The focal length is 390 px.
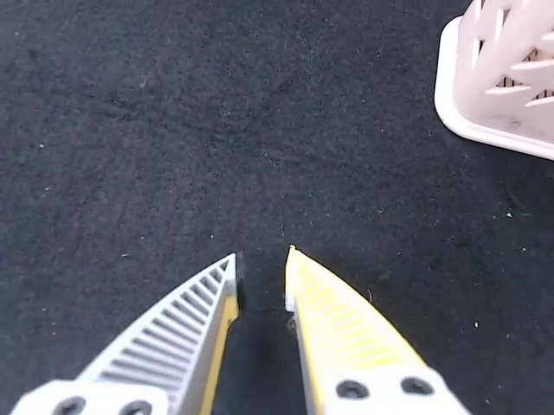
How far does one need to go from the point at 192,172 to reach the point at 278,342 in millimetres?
74

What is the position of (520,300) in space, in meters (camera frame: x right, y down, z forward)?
(0.099, 0.038, 0.154)

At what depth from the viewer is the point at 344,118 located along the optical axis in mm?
175

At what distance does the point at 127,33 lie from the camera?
0.180 metres

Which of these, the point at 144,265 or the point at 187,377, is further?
the point at 144,265

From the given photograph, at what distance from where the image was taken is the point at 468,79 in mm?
164

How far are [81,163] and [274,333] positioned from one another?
0.327 feet

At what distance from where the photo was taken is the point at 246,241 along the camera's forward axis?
152 mm

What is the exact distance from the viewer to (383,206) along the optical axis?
16.2cm

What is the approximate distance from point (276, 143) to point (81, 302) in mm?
96

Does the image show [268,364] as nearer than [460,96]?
Yes

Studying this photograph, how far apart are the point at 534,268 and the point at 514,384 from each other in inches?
1.81

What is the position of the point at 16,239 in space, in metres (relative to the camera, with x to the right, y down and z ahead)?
(-0.092, 0.013, 0.145)

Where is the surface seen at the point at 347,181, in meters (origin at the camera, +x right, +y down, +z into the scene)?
(0.033, -0.009, 0.164)

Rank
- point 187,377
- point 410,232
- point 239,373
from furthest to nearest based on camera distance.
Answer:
point 410,232
point 239,373
point 187,377

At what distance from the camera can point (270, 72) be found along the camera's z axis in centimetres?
18.0

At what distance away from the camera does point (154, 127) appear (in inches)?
6.50

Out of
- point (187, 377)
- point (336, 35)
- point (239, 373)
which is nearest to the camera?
point (187, 377)

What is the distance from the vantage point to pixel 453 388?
140 mm

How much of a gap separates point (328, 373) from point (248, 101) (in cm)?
12.5

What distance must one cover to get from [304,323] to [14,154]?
13.2 centimetres

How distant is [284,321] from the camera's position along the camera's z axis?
143mm

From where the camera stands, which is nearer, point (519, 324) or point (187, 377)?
point (187, 377)
